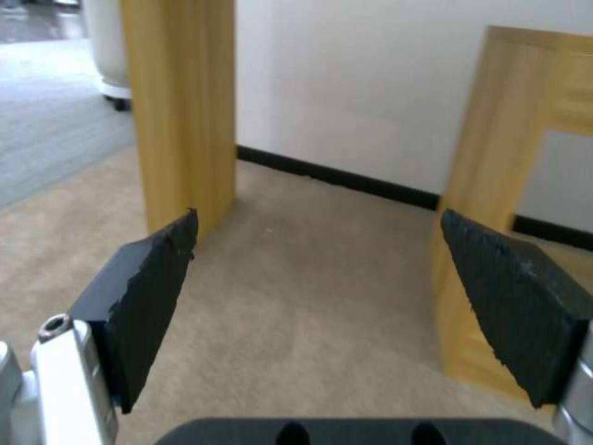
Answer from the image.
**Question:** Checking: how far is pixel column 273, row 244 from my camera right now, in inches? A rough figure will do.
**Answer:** Roughly 36 in.

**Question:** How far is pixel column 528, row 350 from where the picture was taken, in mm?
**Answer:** I'd estimate 81 mm.

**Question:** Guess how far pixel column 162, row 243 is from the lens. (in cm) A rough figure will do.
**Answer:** It's about 10 cm away.

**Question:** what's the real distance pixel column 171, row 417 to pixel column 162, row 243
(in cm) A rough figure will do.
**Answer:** Straight line: 50 cm.

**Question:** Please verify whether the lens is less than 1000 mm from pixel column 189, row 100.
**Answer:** Yep.

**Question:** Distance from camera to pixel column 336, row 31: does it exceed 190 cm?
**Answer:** Nope.

